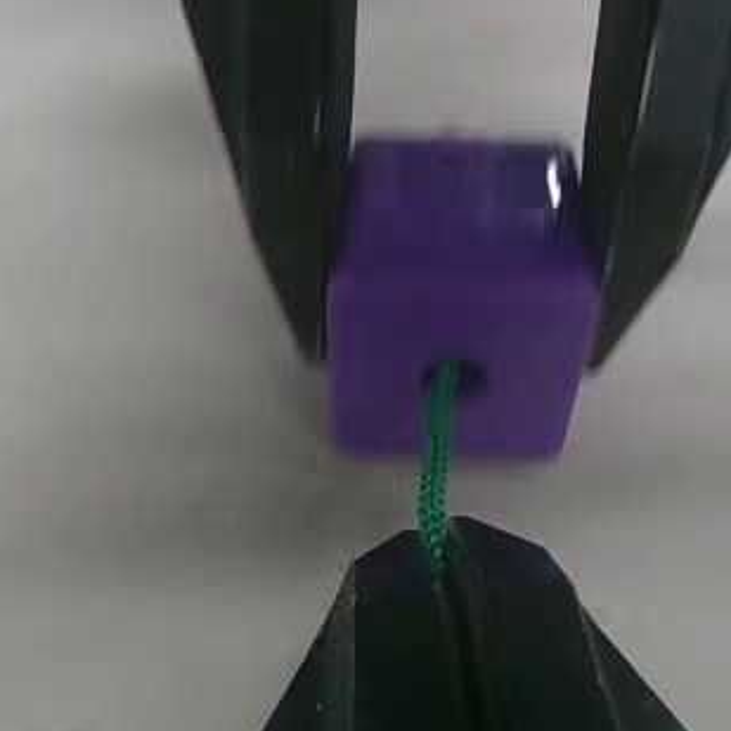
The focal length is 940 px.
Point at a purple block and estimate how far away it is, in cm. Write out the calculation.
Location: (462, 261)
Edge pixels: (327, 299), (599, 299)
Apparent size = 599 − 327 = 272 px
Real size ≈ 2.9 cm
Distance from the camera = focal length × real size / apparent size = 940 × 2.9 / 272 = 10.0 cm
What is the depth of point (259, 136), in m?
0.09
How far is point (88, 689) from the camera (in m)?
0.11
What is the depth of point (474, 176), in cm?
10.6
